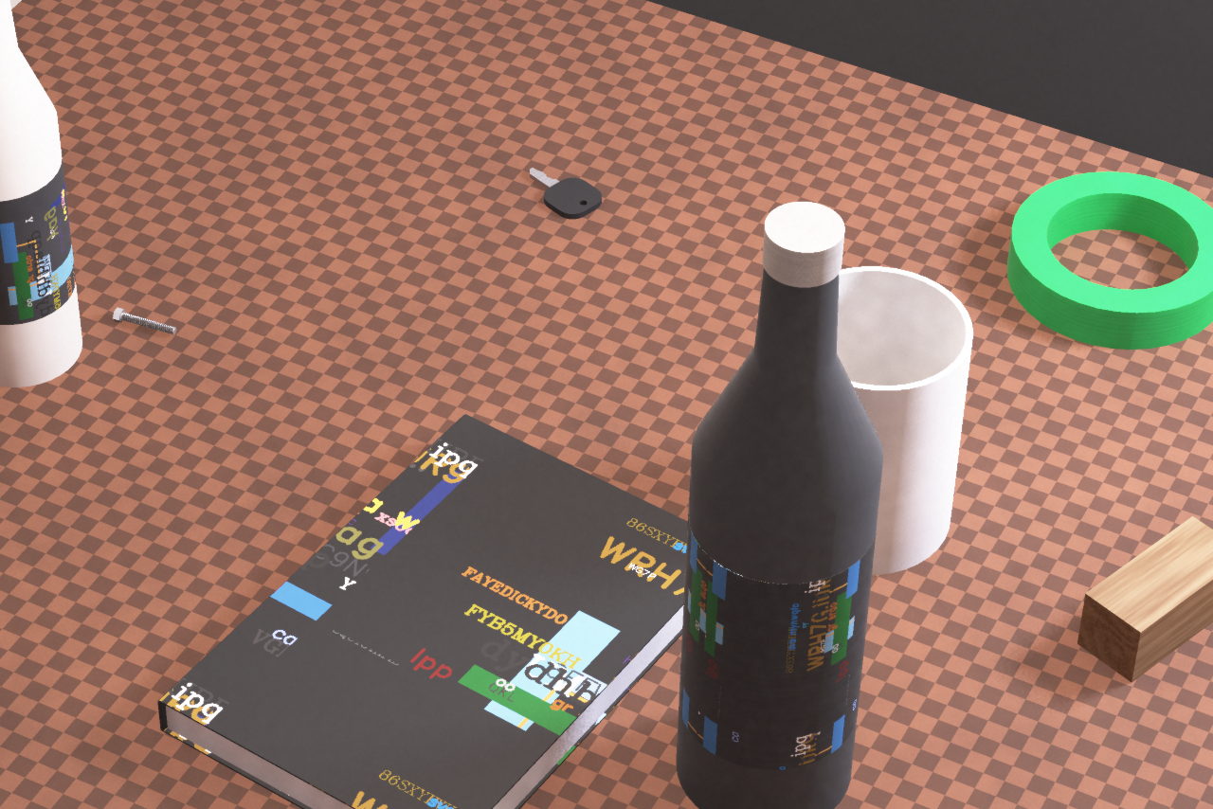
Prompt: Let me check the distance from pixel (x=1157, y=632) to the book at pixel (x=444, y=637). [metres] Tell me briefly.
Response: The vector from pixel (x=1157, y=632) to the book at pixel (x=444, y=637) has a length of 0.31 meters.

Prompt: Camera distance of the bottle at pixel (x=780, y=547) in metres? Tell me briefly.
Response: The z-distance from the camera to the bottle at pixel (x=780, y=547) is 1.33 meters.

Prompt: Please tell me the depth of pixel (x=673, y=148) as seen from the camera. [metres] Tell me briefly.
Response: The distance from the camera to pixel (x=673, y=148) is 1.79 meters.

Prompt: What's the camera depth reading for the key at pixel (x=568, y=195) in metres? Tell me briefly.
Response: The camera sees the key at pixel (x=568, y=195) at a depth of 1.75 meters.

